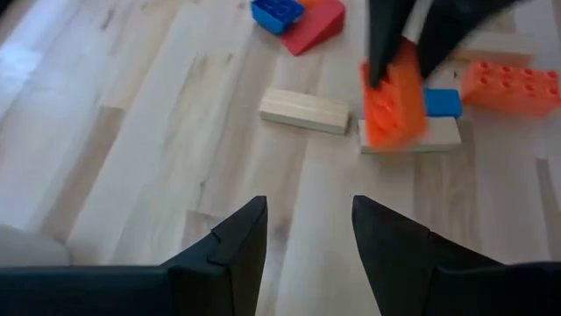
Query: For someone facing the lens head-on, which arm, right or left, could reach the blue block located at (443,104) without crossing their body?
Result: Left.
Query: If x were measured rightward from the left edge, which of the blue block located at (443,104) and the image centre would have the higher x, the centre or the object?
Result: The object.
